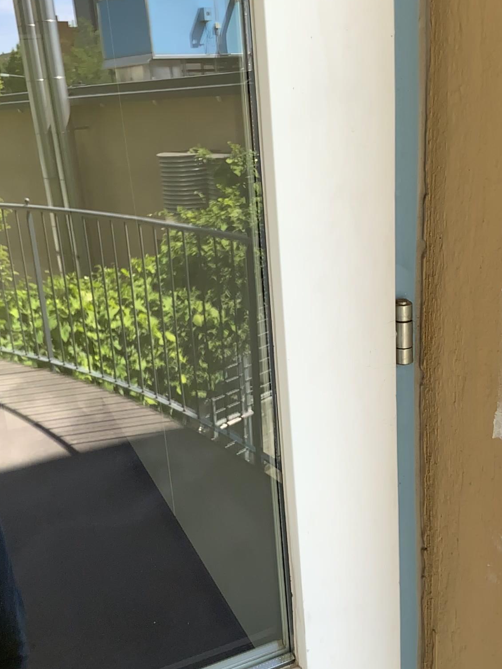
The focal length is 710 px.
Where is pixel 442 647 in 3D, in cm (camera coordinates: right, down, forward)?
(23, 37, 84)

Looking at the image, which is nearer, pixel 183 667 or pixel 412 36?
pixel 412 36

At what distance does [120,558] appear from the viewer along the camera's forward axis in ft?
8.35

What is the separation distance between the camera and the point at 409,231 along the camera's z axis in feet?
2.41

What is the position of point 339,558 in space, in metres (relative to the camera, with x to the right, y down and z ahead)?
(0.10, 0.25, 0.78)

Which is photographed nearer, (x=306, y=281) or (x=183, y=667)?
(x=306, y=281)

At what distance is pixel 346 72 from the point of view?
63 cm

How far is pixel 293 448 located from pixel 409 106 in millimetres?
357

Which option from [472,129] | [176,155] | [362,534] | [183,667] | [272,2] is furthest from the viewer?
[176,155]

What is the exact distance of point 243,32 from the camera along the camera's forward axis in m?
0.64

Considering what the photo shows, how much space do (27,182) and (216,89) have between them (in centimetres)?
192

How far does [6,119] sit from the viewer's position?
10.3 feet

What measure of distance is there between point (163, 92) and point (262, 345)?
1.26 metres

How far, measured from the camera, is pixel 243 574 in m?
2.09

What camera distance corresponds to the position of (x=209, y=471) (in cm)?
210

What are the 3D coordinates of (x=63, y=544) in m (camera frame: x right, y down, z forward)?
(-0.70, 0.79, 2.67)

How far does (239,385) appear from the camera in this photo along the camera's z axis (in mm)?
1835

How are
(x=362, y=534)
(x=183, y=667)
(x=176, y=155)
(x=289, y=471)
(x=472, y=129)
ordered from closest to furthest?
(x=472, y=129) < (x=289, y=471) < (x=362, y=534) < (x=183, y=667) < (x=176, y=155)

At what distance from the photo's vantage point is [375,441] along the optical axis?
755 millimetres

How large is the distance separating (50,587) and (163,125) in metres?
1.59

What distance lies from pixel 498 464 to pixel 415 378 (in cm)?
14

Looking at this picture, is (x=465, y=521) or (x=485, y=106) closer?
(x=485, y=106)

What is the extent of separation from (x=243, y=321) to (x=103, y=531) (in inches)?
55.8
